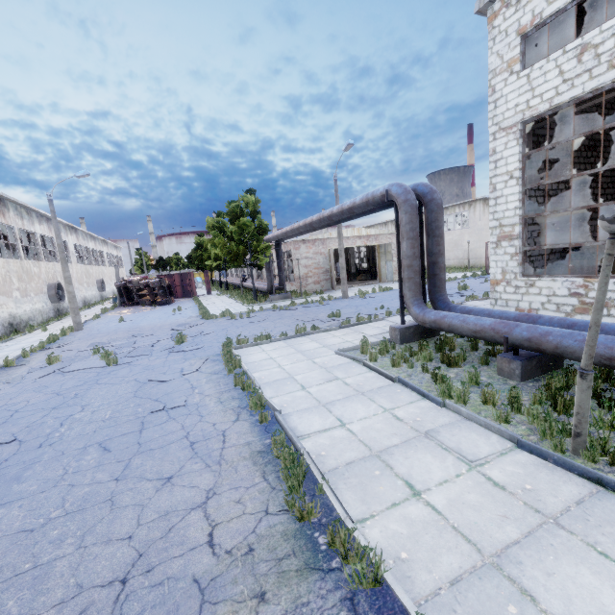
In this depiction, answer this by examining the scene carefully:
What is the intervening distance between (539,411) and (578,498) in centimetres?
167

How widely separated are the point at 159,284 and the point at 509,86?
30.3m

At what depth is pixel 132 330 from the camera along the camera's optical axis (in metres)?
18.9

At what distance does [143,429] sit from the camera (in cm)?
652

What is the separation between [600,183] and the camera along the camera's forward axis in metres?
13.5

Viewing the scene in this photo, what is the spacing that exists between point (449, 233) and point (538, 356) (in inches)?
1424

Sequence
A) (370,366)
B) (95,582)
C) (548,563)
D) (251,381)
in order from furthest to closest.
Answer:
(370,366) > (251,381) > (95,582) > (548,563)

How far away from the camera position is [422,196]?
1000cm

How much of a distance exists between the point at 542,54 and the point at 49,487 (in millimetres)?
18856

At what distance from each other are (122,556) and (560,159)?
1753 centimetres

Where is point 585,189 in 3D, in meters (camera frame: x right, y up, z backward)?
(11.94, 5.05, -13.20)

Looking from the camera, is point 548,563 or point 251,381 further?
point 251,381

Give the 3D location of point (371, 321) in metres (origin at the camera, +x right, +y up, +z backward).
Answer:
(2.96, -0.65, -14.26)

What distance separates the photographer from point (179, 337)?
13820 millimetres

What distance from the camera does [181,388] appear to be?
337 inches

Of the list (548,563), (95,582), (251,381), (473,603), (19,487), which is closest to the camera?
(473,603)

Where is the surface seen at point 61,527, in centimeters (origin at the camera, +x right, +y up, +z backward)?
(-328, -293, -411)

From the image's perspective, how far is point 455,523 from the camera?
11.7ft

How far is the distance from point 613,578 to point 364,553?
226 cm

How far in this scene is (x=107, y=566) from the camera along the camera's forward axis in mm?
3477

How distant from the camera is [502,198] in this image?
11062mm

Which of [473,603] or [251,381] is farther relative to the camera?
[251,381]

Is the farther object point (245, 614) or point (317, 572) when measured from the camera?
point (317, 572)
